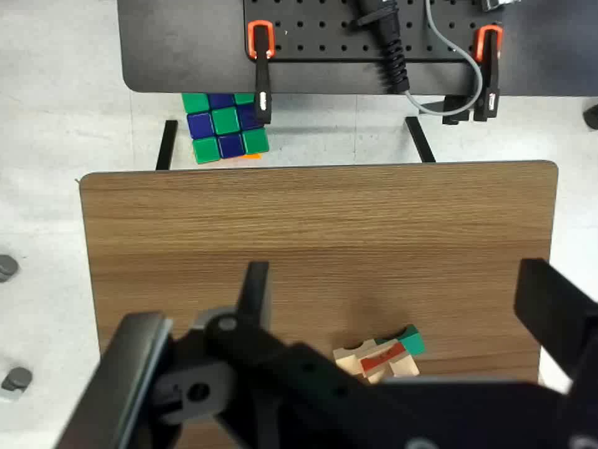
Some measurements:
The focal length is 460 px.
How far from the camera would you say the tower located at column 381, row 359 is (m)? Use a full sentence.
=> From where the picture was taken, the tower located at column 381, row 359 is about 0.616 meters away.
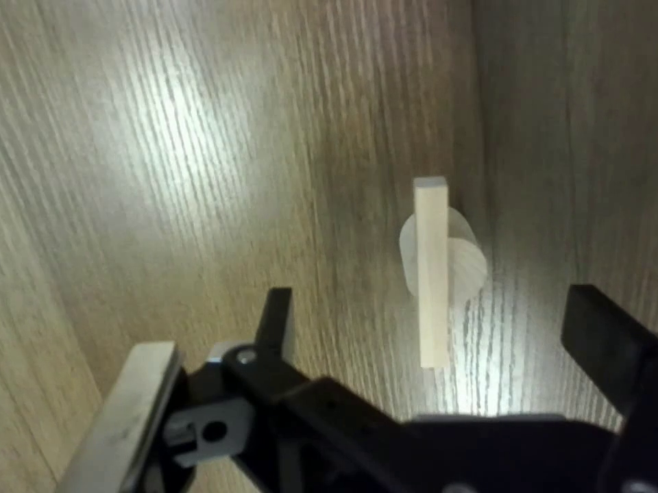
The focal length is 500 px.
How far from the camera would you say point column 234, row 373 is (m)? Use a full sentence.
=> From where the picture was taken, point column 234, row 373 is about 0.109 meters away.
